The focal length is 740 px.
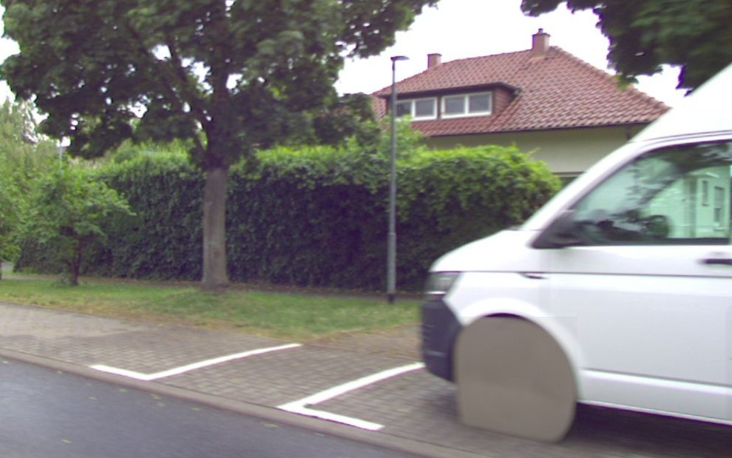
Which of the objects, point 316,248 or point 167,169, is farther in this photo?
point 167,169

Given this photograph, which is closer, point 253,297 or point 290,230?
point 253,297

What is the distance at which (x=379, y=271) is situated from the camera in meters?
14.9

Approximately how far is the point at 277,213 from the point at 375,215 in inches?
81.3

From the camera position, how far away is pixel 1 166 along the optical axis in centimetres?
1462

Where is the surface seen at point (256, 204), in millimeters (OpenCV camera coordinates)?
(-2370, -507, 15953)

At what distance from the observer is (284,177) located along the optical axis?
15.4 meters

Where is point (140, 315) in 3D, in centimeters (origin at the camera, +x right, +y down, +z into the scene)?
(-314, 120, 1005)

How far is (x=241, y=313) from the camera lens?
10.4 metres

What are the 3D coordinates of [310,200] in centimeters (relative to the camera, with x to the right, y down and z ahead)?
(-116, -59, 1536)

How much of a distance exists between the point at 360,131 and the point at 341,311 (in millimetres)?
2681

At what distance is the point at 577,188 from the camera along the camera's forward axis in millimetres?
4842

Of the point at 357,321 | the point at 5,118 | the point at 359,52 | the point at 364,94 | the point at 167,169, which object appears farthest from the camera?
the point at 5,118

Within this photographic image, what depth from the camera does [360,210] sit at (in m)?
14.9

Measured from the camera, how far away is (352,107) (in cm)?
1189

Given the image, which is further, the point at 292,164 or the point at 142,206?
the point at 142,206

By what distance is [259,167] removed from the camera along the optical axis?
623 inches

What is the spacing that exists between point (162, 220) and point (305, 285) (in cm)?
425

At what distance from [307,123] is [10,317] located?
4.87 meters

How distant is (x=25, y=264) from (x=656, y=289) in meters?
21.3

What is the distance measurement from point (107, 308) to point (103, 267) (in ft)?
30.2

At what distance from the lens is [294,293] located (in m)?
14.8

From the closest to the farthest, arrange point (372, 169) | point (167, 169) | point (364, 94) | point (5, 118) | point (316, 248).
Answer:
point (364, 94) < point (372, 169) < point (316, 248) < point (167, 169) < point (5, 118)
